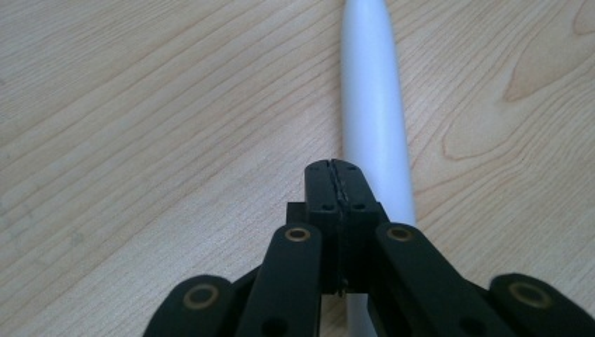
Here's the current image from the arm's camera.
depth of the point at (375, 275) The distance between the lens and the point at (375, 275) is 0.075 meters.
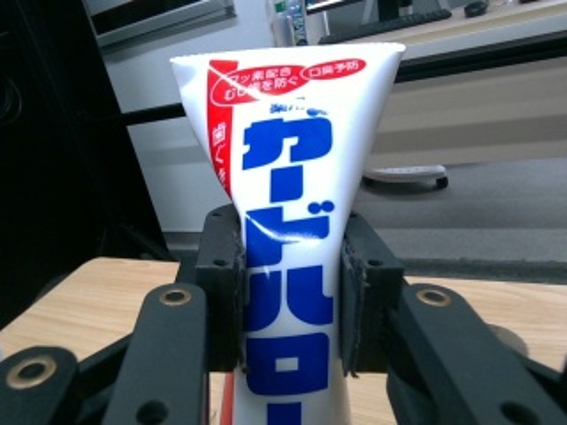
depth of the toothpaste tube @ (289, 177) The distance between the lens and the toothpaste tube @ (289, 177) is 0.088 meters.
